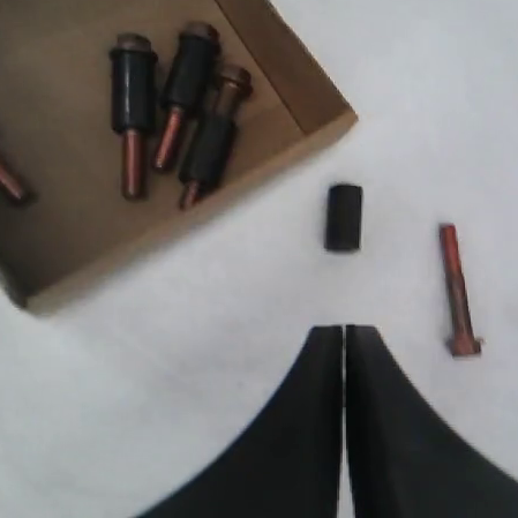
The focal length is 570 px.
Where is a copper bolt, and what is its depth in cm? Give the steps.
Position in the image: (464, 344)
Opposite edges: (455, 227), (467, 355)
Size in the image = sqrt((467 - 455)**2 + (355 - 227)**2) = 129 px
Physical size ~ 7.0 cm
Distance = focal length * physical size / size in the image = 570 * 7.0 / 129 = 30.9 cm
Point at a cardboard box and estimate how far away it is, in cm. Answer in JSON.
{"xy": [45, 22], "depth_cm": 26.1}
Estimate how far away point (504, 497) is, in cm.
6.1
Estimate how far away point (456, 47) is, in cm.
35.4
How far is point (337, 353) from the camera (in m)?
0.10
